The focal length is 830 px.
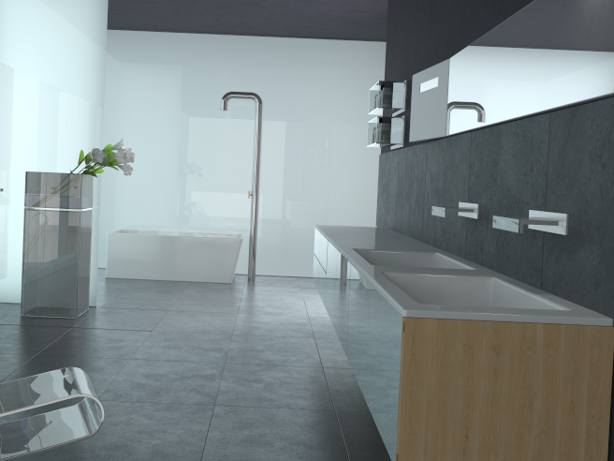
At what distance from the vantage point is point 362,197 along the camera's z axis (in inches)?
519

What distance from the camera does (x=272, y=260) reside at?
1318 cm

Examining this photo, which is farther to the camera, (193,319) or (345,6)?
(345,6)

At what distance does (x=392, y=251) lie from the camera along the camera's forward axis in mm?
5529

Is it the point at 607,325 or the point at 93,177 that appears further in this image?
the point at 93,177

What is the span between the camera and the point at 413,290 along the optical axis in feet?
13.5

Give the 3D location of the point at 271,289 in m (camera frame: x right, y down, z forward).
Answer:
(-0.49, 0.82, 11.52)

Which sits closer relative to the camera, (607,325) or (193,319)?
(607,325)

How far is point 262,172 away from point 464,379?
33.9 feet

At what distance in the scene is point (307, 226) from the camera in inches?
518

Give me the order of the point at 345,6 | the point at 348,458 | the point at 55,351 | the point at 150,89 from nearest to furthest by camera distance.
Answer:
the point at 348,458
the point at 55,351
the point at 345,6
the point at 150,89

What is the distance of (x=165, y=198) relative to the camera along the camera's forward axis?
42.8 ft

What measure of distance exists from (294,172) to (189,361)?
6643mm

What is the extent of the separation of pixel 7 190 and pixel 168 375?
11.3 feet

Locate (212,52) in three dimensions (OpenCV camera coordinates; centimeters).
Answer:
(-148, -279, 1294)

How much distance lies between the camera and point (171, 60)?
1291 cm

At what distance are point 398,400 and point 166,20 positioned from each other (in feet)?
33.0

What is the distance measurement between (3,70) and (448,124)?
490 cm

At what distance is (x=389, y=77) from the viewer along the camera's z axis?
8.84 m

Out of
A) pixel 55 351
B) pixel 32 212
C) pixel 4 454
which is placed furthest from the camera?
pixel 32 212

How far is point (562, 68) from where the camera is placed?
3454mm

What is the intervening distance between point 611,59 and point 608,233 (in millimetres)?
614

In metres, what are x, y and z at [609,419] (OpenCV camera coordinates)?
(1.06, 0.66, 2.98)
